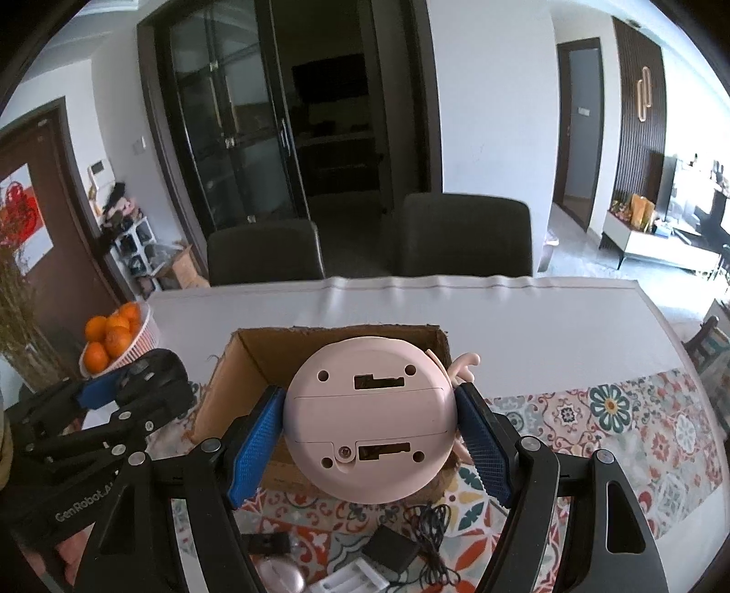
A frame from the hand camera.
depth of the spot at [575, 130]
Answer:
2094 millimeters
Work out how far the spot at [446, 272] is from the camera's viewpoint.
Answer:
727 millimeters
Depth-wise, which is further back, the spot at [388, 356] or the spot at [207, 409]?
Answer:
the spot at [207, 409]
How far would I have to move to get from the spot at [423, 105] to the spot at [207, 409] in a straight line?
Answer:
1372 millimeters
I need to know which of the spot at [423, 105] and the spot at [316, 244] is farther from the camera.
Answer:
the spot at [423, 105]
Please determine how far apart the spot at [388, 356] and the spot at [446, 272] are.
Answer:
666 millimeters
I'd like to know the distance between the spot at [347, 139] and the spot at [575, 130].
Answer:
2734 millimeters
